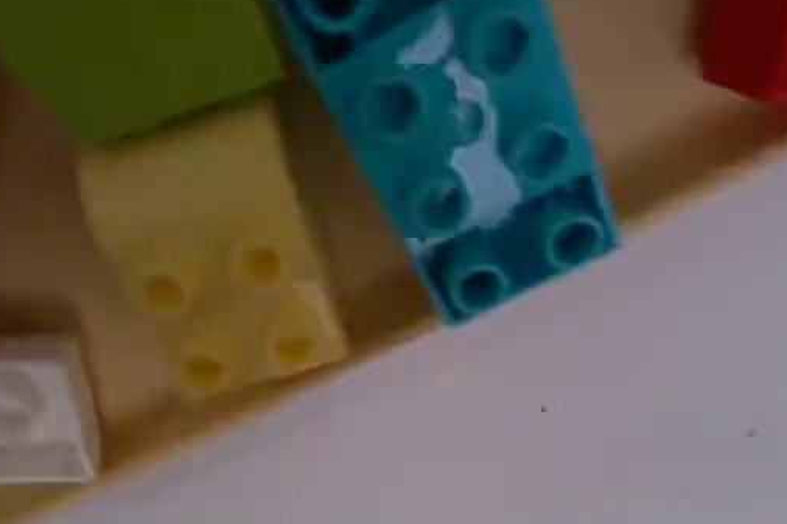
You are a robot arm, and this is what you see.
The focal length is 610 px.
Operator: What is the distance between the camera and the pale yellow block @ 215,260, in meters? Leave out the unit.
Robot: 0.098
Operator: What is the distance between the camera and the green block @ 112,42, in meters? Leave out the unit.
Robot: 0.076
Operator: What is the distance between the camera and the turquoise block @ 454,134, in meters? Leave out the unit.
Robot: 0.088
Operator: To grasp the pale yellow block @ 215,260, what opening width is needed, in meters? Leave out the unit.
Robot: 0.032
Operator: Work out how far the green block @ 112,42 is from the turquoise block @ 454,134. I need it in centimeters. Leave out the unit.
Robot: 4.7
